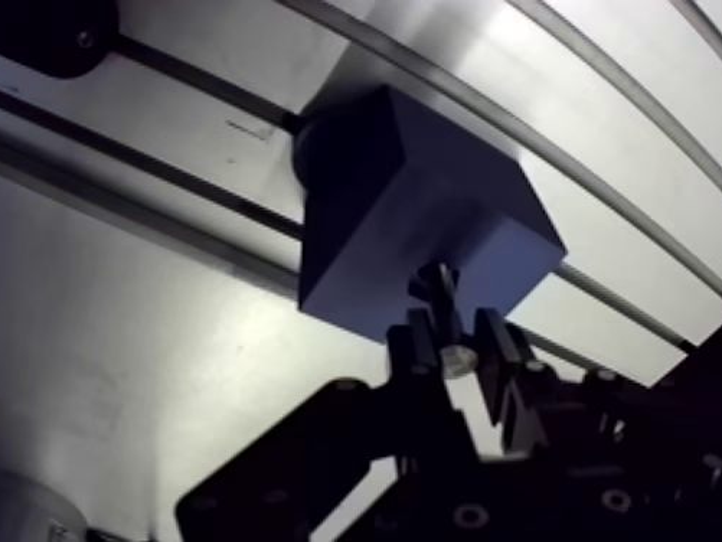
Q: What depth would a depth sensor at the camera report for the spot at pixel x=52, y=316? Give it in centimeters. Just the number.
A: 28.3
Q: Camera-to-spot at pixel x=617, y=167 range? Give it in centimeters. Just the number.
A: 25.3
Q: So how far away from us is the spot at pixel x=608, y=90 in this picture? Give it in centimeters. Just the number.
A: 22.6
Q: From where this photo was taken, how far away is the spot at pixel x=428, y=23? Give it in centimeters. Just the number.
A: 20.7
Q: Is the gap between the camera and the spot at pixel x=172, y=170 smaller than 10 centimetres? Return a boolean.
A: false
